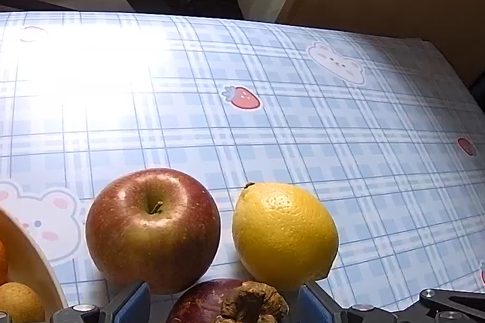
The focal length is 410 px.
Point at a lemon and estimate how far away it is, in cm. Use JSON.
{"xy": [284, 237], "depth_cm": 19.8}
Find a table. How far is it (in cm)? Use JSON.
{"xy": [284, 119], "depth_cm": 30.7}
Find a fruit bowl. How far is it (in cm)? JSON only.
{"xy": [34, 254], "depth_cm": 16.9}
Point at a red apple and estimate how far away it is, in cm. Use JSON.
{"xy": [152, 230], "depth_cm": 16.5}
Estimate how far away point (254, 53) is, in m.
0.339
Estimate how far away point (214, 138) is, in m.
0.274
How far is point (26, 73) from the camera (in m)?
0.245
